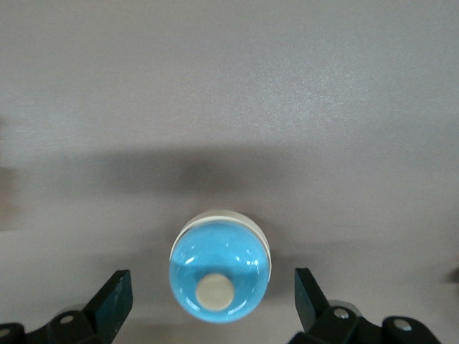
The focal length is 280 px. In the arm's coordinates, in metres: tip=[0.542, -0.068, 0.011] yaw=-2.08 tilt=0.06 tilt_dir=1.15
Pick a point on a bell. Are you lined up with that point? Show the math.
Bell: pixel (220, 275)
Spot straight below the gripper: (212, 274)
Error right in the image ≈ 0.007 m
Error up in the image ≈ 0.012 m
Image right, in the arm's axes = (cos(yaw), sin(yaw)) = (cos(-2.08), sin(-2.08)) = (-0.487, -0.873)
Image up, in the arm's axes = (-sin(yaw), cos(yaw)) = (0.873, -0.487)
Move = error right × image right + error up × image up = 0.007 × (-0.487, -0.873) + 0.012 × (0.873, -0.487) = (0.007, -0.012) m
Target = tip + move = (0.542, -0.068) + (0.007, -0.012) = (0.549, -0.080) m
Distance to move = √(0.007² + (-0.012)²) = 0.014 m
Lined up (within 0.02 m)? 0.014 < 0.02, so yes
